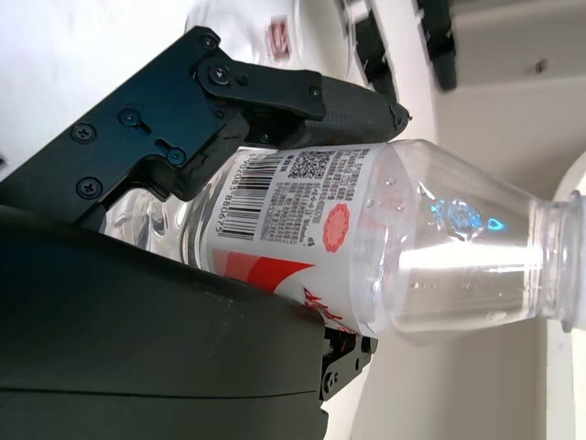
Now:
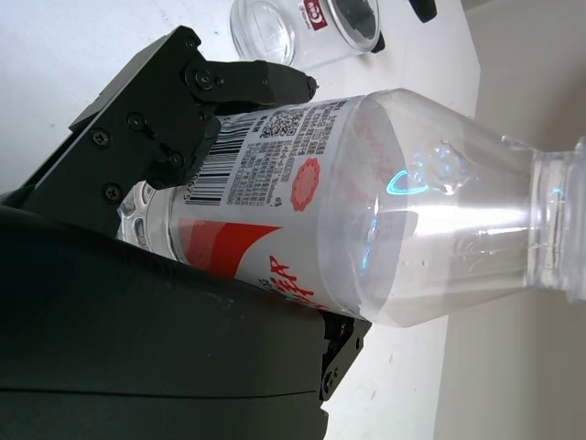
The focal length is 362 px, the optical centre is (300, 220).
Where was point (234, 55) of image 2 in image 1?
hidden
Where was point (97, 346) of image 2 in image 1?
on the gripper
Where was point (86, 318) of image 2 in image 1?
on the gripper
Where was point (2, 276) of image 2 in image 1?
on the gripper
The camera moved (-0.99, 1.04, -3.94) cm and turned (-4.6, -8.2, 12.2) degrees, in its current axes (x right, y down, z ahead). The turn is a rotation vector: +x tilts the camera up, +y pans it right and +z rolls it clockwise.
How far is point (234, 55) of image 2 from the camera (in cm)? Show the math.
Same point in image 1: hidden, so can't triangulate
Depth: about 25.3 cm
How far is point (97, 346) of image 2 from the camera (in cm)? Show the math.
Same point in image 1: it moves with the camera, so can't triangulate
Depth: about 5.0 cm
